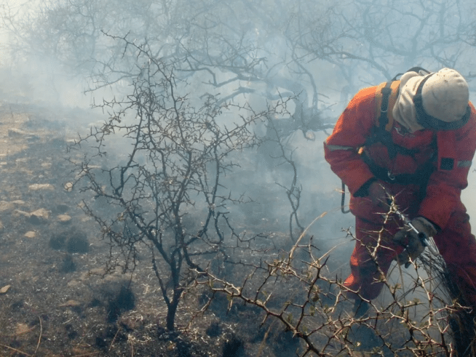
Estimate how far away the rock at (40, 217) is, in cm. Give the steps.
Edges: (29, 216), (49, 216)
Real size ≈ 26.7 cm
Size in the image = 49 - 29 = 20 px
Focal length ≈ 380 px
Depth = focal length · real size / size in the image = 380 · 26.7 / 20 = 507.3 cm
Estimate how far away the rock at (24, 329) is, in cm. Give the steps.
Edges: (15, 327), (34, 328)
Real size ≈ 14.9 cm
Size in the image = √((34 - 15)² + (328 - 327)²) = 19 px
Depth = focal length · real size / size in the image = 380 · 14.9 / 19 = 298.0 cm
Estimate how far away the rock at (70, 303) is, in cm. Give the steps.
Edges: (60, 304), (80, 304)
Real size ≈ 18.3 cm
Size in the image = 80 - 60 = 20 px
Depth = focal length · real size / size in the image = 380 · 18.3 / 20 = 347.7 cm
